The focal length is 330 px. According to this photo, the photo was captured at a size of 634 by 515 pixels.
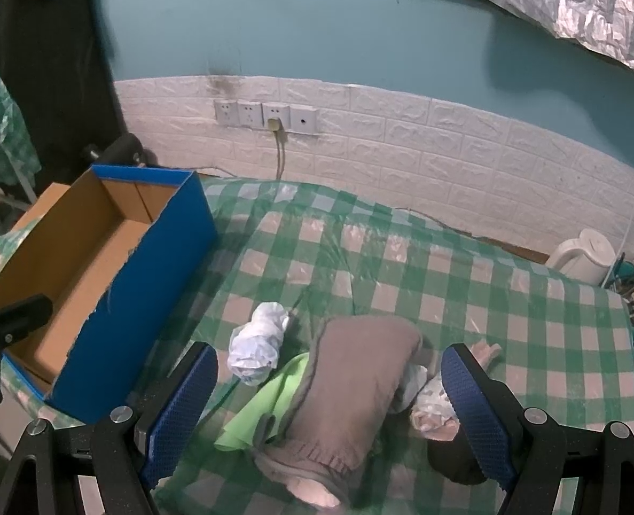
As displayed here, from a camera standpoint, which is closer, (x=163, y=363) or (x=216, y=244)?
(x=163, y=363)

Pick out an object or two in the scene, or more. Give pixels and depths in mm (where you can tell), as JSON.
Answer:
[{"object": "light green cloth", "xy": [268, 406]}, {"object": "white kettle", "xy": [584, 249], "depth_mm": 585}, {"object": "patterned white sock", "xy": [429, 396], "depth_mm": 277}, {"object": "green checked plastic cloth", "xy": [451, 279], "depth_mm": 399}, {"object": "grey knitted garment", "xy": [349, 396], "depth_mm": 240}]

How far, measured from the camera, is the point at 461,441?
24.5 centimetres

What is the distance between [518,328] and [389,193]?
2.084 ft

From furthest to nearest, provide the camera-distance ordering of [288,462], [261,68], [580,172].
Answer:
[261,68] → [580,172] → [288,462]

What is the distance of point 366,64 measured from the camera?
0.67 metres

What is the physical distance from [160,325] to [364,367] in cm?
24.1

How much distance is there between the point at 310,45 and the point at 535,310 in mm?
733

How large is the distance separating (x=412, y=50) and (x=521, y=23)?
25.8cm

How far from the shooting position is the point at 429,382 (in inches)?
11.61

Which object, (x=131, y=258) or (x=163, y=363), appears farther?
(x=163, y=363)

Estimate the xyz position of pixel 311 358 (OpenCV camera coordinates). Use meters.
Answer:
(-0.006, 0.099, 0.315)

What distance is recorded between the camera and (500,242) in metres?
0.89

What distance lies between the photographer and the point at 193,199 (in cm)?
38.1

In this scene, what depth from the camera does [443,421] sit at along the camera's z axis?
0.867 feet

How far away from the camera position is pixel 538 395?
0.30 metres

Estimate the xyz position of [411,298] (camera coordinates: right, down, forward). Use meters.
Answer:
(0.116, 0.050, 0.392)

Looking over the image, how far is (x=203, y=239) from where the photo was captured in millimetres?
424
